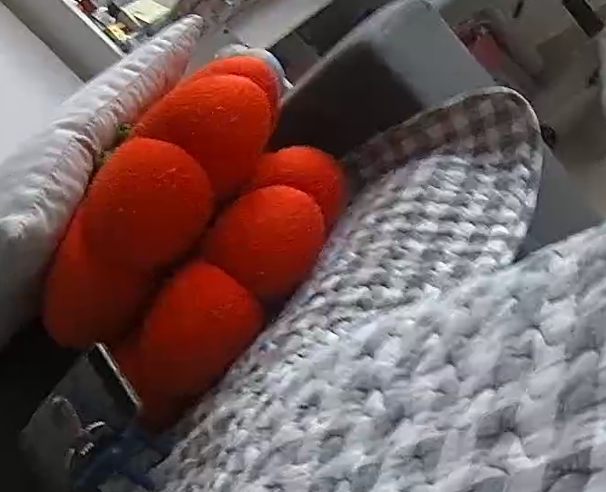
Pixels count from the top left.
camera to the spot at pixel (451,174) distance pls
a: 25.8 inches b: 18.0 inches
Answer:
a
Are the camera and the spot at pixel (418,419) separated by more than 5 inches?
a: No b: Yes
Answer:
b
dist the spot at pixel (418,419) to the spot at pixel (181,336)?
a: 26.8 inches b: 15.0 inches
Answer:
b
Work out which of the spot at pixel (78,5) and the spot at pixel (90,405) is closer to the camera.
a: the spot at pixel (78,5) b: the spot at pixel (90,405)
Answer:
b
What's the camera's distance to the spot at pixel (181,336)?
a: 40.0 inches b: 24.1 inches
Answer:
b
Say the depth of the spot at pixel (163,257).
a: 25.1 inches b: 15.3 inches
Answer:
a
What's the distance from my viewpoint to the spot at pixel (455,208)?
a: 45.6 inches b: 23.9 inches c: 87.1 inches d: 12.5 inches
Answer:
b
